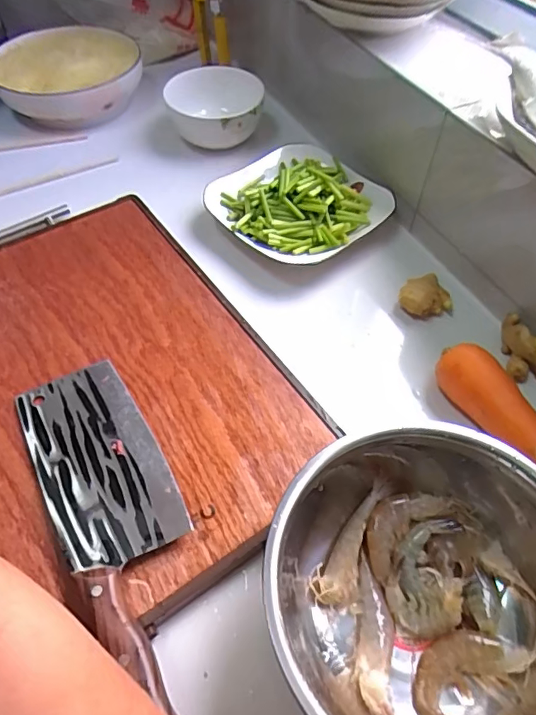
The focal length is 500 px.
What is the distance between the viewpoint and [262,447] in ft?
1.331

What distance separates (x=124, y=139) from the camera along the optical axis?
698 millimetres

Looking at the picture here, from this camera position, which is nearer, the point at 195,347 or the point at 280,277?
the point at 195,347

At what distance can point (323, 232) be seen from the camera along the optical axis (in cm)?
55.1

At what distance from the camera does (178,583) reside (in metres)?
0.347

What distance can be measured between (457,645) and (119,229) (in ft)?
1.673

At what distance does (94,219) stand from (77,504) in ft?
1.128

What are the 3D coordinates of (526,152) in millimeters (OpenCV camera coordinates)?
(218, -173, 419)

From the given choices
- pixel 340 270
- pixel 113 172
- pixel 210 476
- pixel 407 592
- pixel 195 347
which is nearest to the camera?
pixel 407 592

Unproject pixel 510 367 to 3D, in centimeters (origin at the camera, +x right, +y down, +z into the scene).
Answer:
(22.9, 0.9, 46.8)

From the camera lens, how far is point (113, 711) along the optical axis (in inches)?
8.56

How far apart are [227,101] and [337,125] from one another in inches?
6.99

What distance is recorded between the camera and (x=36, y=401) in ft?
1.399

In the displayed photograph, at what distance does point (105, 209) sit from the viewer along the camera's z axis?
58.1 centimetres

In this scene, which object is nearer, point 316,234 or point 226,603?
point 226,603

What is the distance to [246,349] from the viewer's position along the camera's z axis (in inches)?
18.26

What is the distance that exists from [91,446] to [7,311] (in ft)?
0.615

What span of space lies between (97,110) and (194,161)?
0.530ft

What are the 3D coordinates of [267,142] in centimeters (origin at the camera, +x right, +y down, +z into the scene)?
(0.0, -27.5, 63.6)

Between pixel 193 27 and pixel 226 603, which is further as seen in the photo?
pixel 193 27

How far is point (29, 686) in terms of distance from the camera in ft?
0.659

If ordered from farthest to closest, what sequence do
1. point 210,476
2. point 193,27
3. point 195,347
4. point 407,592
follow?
1. point 193,27
2. point 195,347
3. point 210,476
4. point 407,592

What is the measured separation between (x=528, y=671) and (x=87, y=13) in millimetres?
957
